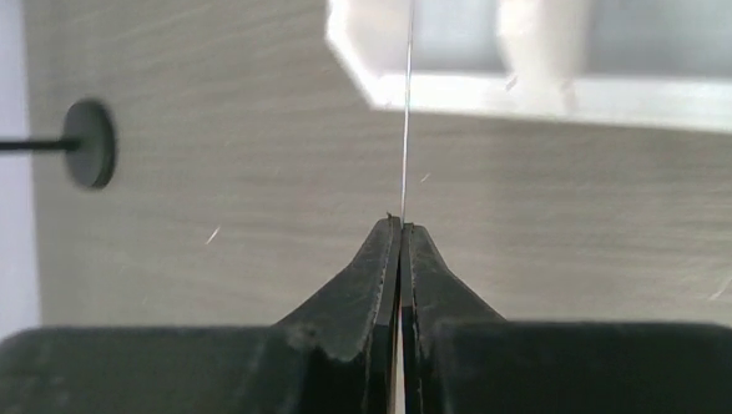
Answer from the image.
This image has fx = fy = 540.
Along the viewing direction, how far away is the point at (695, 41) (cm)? 25.8 cm
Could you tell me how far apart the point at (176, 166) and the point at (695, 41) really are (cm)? 48.0 cm
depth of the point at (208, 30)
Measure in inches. 20.2 in
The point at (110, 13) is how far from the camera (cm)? 62.2 cm
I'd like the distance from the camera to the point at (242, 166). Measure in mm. 501 mm
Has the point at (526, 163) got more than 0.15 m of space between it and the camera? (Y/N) Y
